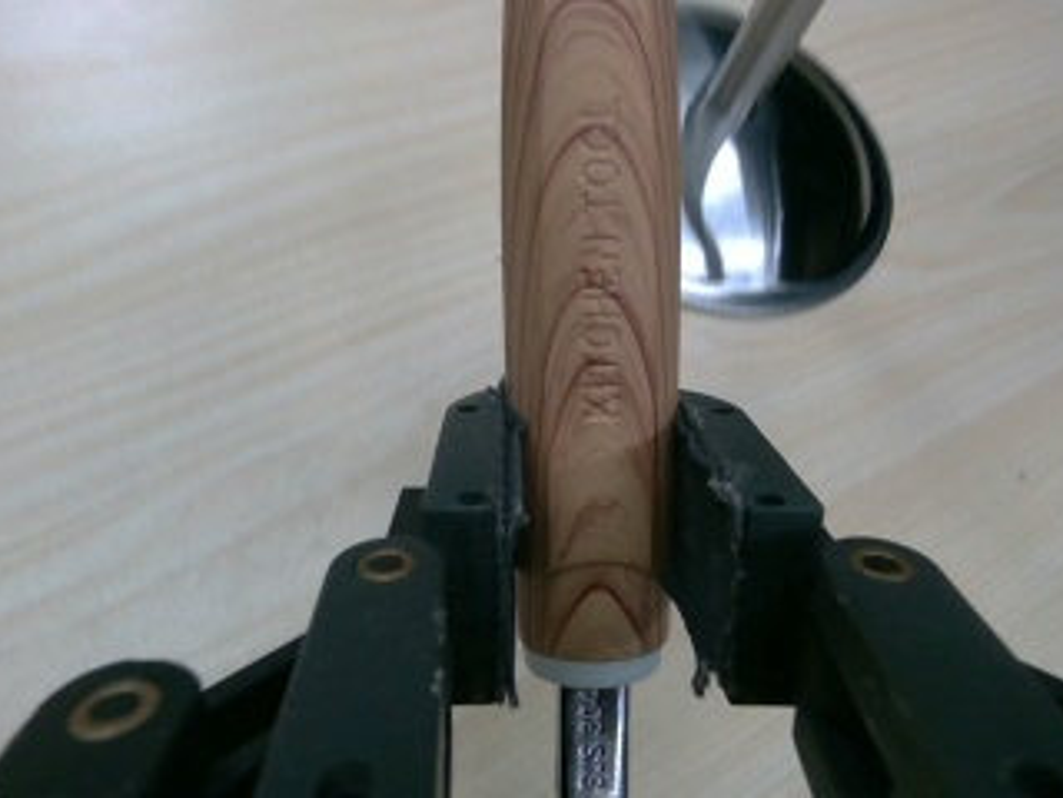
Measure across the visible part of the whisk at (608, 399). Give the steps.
Actual size ~ 2.2 cm
Edges: (509, 399), (676, 399)
Size in the image = 676 - 509 = 167 px
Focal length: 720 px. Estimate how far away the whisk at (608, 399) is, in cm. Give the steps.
Depth = focal length * actual size / size in the image = 720 * 2.2 / 167 = 9.5 cm
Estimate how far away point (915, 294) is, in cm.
26.2
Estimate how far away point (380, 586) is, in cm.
6.8
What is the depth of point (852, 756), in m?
0.066
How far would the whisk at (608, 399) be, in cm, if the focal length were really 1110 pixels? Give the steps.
Depth = focal length * actual size / size in the image = 1110 * 2.2 / 167 = 14.6 cm
